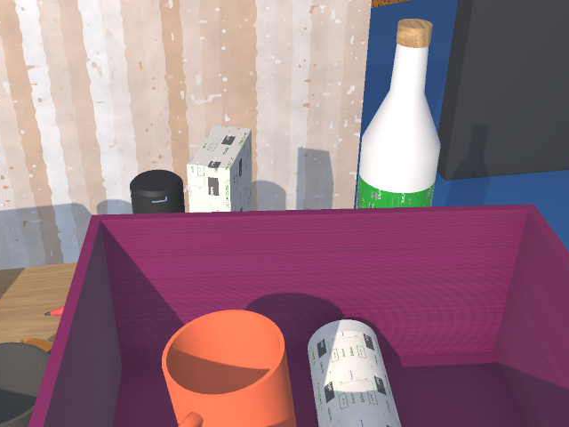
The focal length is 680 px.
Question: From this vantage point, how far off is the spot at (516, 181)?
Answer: 103.6 inches.

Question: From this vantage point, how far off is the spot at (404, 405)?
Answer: 24.4 inches.

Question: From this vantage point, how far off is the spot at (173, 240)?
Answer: 22.8 inches.

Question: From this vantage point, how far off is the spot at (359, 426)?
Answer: 20.3 inches.

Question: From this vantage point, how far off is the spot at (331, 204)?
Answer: 47.8 inches.

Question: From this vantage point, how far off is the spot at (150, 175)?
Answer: 27.6 inches.

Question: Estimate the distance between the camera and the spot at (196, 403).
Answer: 16.6 inches.

